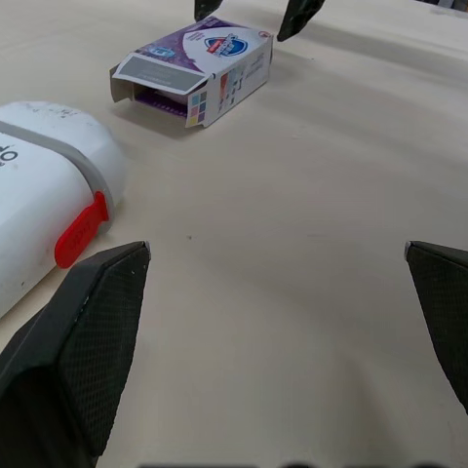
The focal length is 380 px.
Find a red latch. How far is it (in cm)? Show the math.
Location: (81, 233)
Edges: (56, 263), (106, 201)
Size in the image = sqrt((106 - 56)^2 + (263 - 201)^2) = 80 px
Real size: about 3.1 cm
Depth = focal length * real size / size in the image = 380 * 3.1 / 80 = 14.7 cm
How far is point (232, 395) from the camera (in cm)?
12.0
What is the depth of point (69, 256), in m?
0.14
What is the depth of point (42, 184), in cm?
13.3
